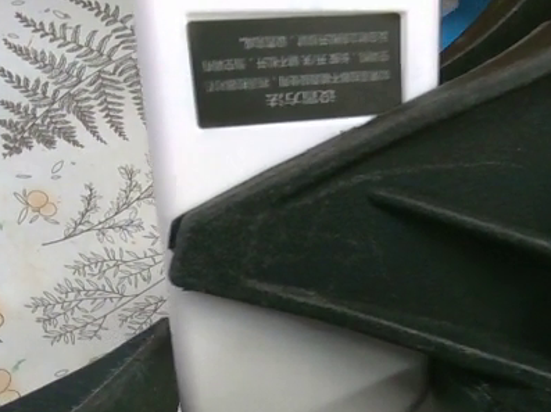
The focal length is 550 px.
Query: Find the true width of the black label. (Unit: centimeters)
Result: 1.6 centimeters
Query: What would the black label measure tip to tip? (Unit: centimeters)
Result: 3.5 centimeters
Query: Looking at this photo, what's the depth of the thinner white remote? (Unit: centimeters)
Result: 8.9 centimeters
